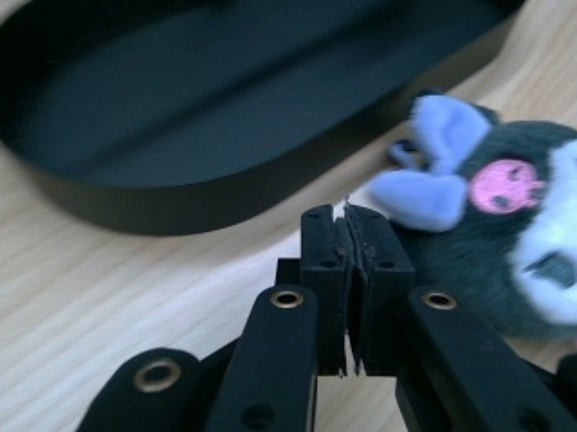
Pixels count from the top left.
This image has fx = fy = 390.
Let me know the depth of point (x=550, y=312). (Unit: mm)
about 100 millimeters
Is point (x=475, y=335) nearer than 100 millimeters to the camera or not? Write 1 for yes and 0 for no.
1
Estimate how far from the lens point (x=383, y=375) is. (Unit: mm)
about 79 millimeters
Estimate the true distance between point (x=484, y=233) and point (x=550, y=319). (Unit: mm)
about 28 millimeters
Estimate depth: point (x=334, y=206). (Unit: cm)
about 16.0 centimeters
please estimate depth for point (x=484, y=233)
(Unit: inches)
about 4.2 inches
